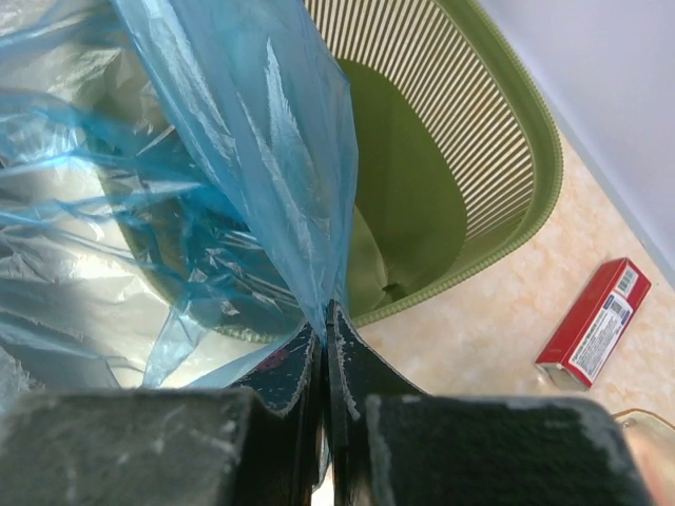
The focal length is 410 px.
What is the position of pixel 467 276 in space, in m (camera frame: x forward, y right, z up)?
(0.212, 0.067, -0.010)

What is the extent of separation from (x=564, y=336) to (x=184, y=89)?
51.6 centimetres

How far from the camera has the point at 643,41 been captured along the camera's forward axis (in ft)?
1.72

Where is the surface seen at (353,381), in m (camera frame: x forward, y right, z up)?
(0.080, 0.003, -0.024)

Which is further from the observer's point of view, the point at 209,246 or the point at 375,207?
the point at 375,207

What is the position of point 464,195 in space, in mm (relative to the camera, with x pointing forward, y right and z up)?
(335, 103, 50)

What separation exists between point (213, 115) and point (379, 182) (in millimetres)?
339

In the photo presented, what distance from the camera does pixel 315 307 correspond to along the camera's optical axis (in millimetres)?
128

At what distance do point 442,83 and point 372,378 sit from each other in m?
0.29

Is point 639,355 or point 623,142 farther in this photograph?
point 623,142

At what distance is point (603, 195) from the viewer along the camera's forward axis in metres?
0.61

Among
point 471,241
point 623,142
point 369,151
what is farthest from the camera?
point 623,142

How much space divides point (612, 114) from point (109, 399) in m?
0.73

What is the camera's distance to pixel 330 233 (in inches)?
5.68

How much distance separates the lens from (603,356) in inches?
18.71

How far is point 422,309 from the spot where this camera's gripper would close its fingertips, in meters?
0.38

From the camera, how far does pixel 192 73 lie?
0.442 ft

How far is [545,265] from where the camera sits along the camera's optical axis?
0.56 metres

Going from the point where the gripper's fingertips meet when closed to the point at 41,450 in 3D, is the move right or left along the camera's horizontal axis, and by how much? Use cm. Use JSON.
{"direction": "left", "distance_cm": 1.8}

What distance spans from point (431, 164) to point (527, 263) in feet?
0.90

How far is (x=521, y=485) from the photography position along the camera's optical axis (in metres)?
0.03

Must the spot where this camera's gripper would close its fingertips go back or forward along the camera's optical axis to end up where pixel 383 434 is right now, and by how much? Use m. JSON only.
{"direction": "back", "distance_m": 0.116}

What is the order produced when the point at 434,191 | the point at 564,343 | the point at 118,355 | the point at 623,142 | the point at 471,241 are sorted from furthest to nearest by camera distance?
the point at 623,142 → the point at 564,343 → the point at 434,191 → the point at 471,241 → the point at 118,355

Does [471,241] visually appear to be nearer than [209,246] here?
No

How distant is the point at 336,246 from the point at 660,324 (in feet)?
2.01

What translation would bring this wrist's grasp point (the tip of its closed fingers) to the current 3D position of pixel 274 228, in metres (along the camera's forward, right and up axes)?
(-0.017, -0.016, 0.029)

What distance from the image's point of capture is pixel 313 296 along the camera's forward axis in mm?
130
